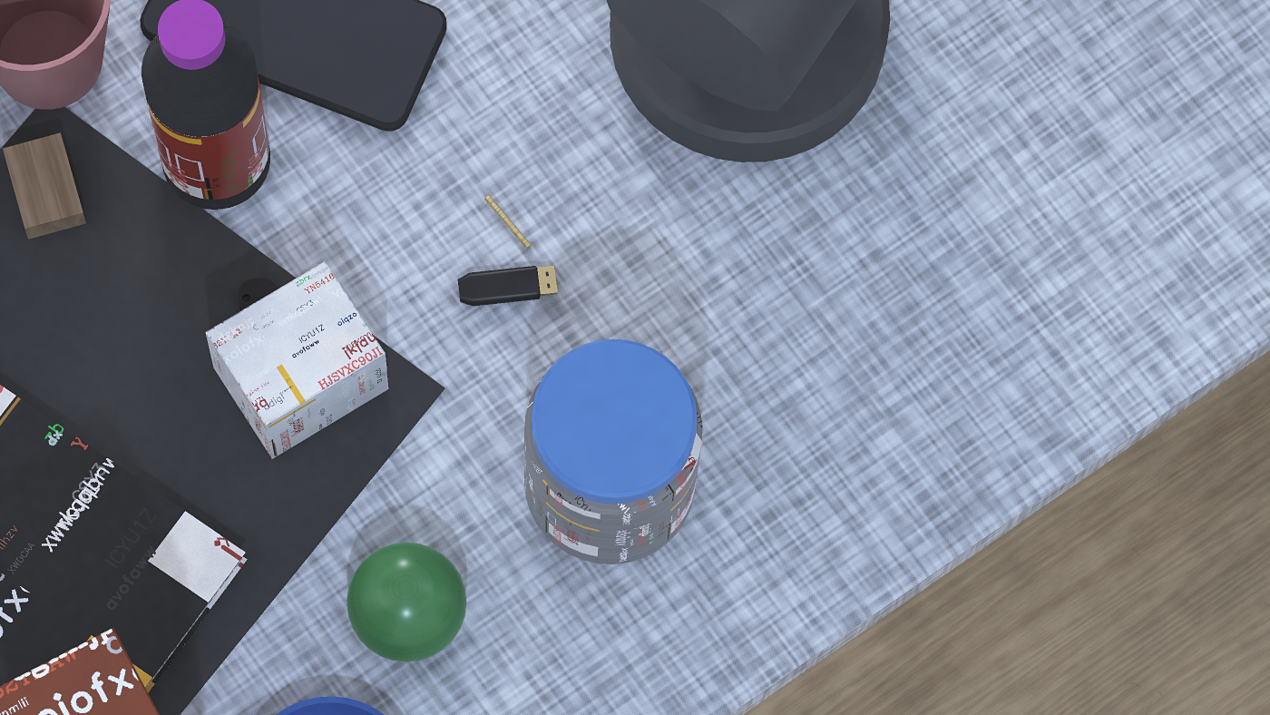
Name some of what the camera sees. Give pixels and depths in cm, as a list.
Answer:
- box (298, 359): 202.6 cm

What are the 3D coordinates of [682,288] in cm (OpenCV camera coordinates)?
(2.3, -3.4, 210.4)

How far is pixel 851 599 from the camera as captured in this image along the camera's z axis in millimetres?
2059

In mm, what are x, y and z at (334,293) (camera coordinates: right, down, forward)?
(-143, -30, 2036)

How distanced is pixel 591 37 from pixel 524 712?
34.7 centimetres

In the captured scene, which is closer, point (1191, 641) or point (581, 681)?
point (581, 681)

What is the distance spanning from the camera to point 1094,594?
2.684 meters

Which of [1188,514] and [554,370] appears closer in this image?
[554,370]

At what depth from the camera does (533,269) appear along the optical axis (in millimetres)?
2097

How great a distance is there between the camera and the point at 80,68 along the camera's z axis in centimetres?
207.1

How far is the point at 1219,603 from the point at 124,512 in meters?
0.887

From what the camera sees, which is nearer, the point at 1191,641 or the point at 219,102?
the point at 219,102

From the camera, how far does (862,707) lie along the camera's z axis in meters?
2.659

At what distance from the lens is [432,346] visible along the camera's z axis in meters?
2.092

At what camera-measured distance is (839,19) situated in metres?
2.025

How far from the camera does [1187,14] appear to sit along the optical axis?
215.5 cm

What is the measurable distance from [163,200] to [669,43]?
0.877 ft

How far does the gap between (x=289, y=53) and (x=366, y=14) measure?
0.043 m
